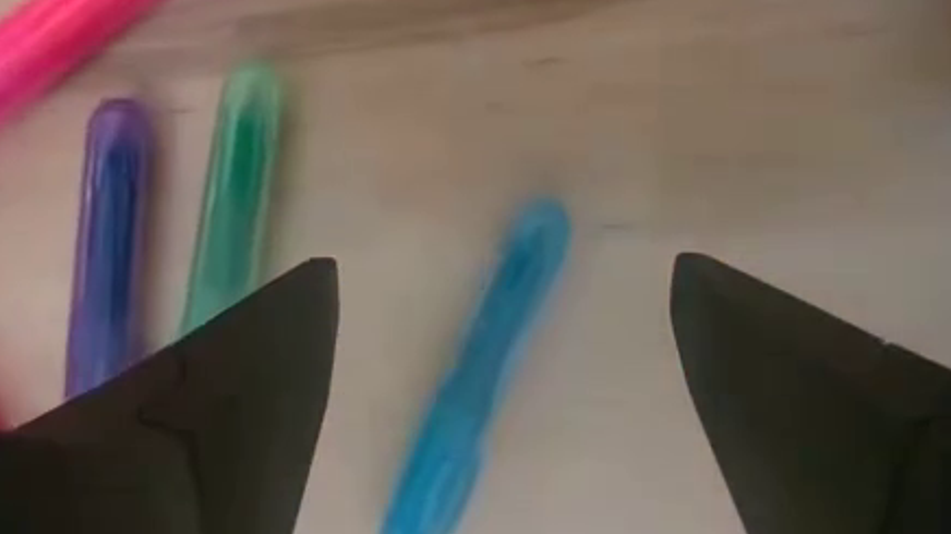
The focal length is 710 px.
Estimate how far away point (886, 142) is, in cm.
10.7
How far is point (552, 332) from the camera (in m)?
0.129
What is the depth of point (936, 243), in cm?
11.1
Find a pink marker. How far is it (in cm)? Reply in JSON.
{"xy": [5, 64], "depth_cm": 11.9}
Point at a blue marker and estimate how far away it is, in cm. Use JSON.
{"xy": [437, 476], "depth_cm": 14.3}
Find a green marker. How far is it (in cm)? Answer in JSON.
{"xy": [227, 253], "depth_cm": 12.6}
